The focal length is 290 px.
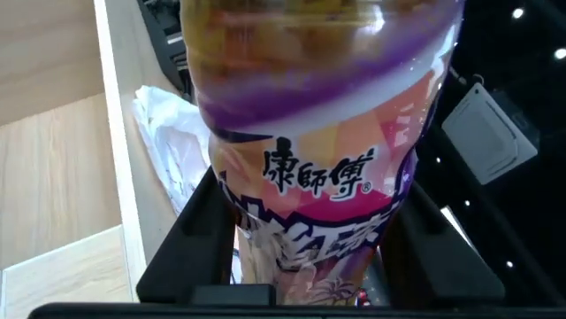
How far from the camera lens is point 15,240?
804 mm

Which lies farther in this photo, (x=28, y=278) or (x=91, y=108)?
(x=91, y=108)

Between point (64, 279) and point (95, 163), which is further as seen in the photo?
point (95, 163)

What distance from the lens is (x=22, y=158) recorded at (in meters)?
0.936

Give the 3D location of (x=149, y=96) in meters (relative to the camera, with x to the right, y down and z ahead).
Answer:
(-0.205, -0.098, 0.464)

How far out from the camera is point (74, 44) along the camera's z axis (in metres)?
0.886

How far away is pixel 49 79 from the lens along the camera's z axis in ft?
3.067

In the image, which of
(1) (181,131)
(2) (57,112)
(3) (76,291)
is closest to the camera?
(3) (76,291)

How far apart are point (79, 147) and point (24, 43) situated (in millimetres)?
320

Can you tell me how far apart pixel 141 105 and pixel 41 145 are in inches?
31.25

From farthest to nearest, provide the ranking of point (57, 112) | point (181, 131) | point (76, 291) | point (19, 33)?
point (57, 112), point (19, 33), point (181, 131), point (76, 291)

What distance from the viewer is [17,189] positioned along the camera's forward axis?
88.2cm

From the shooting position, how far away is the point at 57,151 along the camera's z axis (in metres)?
0.935

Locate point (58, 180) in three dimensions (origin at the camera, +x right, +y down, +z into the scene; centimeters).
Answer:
(-66.6, 6.8, 88.4)

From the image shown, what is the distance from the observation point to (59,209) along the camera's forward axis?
835mm

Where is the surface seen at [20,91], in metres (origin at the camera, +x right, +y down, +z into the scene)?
(-0.821, -0.211, 0.932)

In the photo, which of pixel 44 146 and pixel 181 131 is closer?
pixel 181 131

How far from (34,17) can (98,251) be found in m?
0.835

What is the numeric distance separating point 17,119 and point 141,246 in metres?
1.046

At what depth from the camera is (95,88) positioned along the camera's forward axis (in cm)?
101.9

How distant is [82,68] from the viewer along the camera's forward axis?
3.114 feet

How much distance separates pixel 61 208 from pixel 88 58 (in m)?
0.472

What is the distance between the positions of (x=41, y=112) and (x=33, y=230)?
1.429 feet
